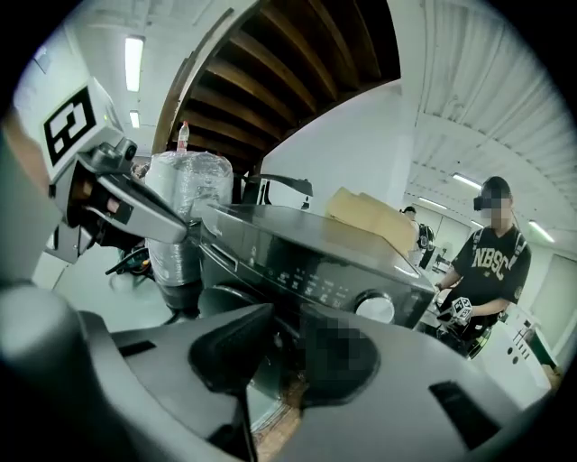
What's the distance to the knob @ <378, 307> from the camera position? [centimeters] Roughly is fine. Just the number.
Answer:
17
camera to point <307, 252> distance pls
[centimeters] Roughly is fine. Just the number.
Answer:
22
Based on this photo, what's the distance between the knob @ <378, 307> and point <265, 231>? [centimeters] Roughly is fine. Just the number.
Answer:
23
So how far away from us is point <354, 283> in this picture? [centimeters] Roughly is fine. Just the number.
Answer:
20
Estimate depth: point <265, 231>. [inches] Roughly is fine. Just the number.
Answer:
10
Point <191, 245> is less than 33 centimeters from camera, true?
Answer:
No
